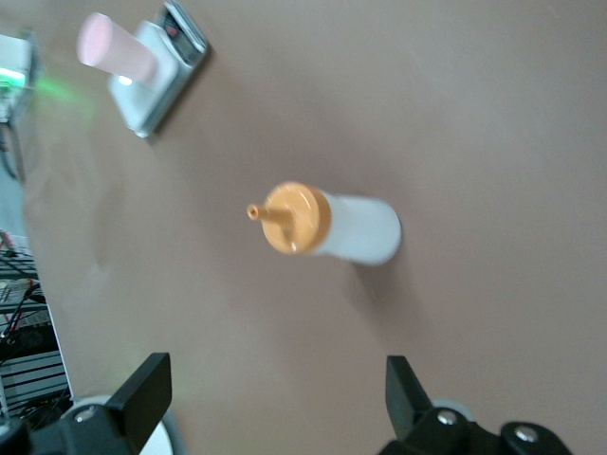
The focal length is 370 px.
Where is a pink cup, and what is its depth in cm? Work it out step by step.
Pixel: (108, 47)
Edges: (110, 72), (124, 30)
Span in the image = √((124 − 110)² + (72 − 30)²) = 44 px
True span ≈ 6.6 cm
Distance from the camera = focal length × true span ÷ span in the image = 370 × 6.6 ÷ 44 = 55.5 cm
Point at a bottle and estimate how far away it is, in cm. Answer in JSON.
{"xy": [306, 220], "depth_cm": 26.5}
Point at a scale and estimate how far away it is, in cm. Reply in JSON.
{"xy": [177, 43], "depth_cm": 59.9}
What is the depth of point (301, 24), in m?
0.488
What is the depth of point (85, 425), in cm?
10.1
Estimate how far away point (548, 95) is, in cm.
32.7
